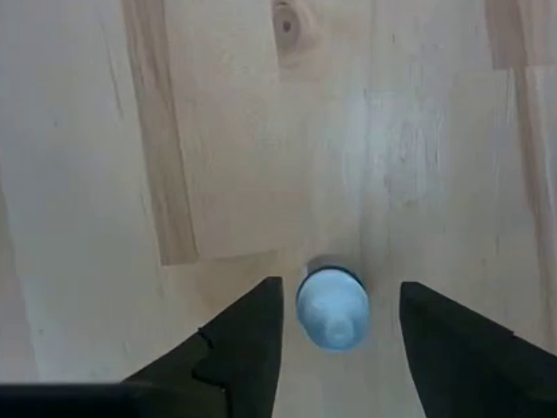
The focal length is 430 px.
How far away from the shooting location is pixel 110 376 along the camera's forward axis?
137 millimetres

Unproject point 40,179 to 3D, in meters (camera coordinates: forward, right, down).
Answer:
(0.135, -0.073, -0.009)

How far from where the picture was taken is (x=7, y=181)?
0.136m

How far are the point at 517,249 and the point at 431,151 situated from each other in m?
0.042

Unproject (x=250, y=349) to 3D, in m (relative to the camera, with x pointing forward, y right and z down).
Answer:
(0.071, -0.005, 0.024)

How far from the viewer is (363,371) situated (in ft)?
0.441

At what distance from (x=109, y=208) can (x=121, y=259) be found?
1.6 cm

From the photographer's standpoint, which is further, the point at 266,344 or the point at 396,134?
the point at 396,134

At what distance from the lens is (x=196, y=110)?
133mm

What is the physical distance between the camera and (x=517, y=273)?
13.1 centimetres

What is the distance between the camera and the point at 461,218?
0.430ft

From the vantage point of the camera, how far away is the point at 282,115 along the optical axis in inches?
5.19

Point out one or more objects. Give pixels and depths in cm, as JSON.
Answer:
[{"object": "tiny white-capped bottle", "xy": [332, 308], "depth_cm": 10.6}]

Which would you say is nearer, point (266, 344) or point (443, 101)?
point (266, 344)

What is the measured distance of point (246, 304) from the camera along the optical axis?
88 millimetres

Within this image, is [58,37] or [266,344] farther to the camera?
[58,37]

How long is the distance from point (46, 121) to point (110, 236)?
4.0 cm

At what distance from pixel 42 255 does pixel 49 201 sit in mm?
17
